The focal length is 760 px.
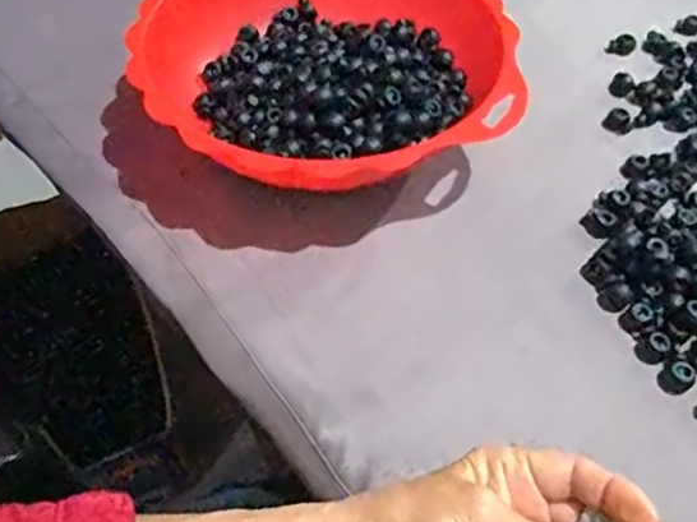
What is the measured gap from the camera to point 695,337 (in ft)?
1.385

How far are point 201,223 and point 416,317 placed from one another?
0.161 metres

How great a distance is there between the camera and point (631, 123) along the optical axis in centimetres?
53.8

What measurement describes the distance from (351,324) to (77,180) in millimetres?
233

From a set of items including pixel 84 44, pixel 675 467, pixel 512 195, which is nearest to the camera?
pixel 675 467

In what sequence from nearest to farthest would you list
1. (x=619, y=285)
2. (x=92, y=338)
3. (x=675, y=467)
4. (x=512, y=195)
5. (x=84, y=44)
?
(x=675, y=467), (x=619, y=285), (x=512, y=195), (x=84, y=44), (x=92, y=338)

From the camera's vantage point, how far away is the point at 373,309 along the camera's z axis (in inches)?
17.22

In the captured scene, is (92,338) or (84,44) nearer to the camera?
(84,44)

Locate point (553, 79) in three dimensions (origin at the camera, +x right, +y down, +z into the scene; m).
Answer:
(0.153, -0.136, 0.564)

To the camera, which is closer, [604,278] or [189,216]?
[604,278]

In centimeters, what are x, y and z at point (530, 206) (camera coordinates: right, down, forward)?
(11.8, -3.6, 49.0)

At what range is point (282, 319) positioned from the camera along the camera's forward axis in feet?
1.420

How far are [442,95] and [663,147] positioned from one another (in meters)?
0.159

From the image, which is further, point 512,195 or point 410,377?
point 512,195

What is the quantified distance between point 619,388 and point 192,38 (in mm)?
358

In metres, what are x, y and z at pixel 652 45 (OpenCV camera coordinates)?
(0.239, -0.169, 0.591)

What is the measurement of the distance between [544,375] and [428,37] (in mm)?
266

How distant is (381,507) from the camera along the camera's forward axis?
329 mm

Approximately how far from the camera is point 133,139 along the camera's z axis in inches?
19.84

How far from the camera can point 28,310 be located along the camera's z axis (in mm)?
881

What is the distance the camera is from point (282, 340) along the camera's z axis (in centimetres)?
42.5

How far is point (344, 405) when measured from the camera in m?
0.405

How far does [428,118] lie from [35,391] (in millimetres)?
568
